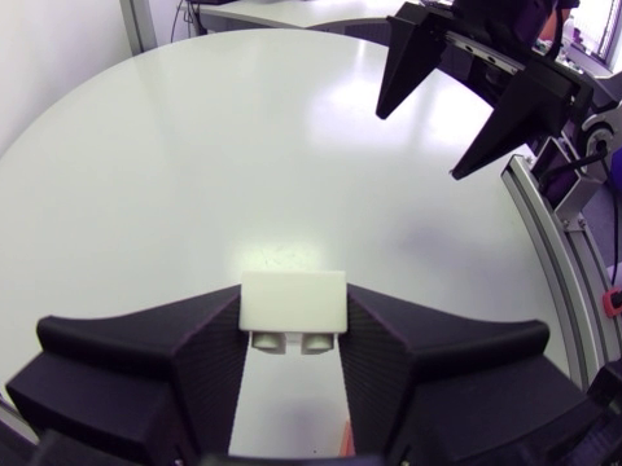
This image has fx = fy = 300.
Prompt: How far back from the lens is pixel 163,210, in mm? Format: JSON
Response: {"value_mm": 268}

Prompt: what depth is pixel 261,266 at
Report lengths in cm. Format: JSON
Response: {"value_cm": 24.1}

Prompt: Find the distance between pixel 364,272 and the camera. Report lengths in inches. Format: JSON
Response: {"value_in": 9.5}

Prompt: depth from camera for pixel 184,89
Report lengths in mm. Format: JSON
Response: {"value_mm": 408}

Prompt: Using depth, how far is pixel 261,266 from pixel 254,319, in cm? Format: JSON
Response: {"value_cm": 16.2}

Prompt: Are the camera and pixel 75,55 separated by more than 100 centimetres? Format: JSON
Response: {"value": false}

